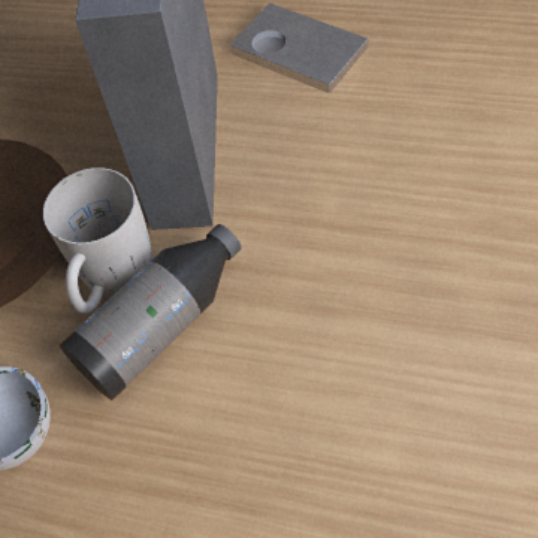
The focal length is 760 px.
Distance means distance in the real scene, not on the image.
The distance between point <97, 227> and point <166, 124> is 0.145 m.
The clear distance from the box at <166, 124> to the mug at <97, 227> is 0.010 m.
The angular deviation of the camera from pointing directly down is 32°.
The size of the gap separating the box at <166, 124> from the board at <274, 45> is 0.035 m.
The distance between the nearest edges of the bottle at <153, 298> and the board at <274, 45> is 0.213 m.
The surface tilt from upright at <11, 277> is 77°.
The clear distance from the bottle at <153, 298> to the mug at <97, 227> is 0.007 m.
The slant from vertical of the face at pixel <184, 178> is 0°.
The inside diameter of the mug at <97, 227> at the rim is 0.074 m.
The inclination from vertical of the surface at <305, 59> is 90°.
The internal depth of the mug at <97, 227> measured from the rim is 0.087 m.
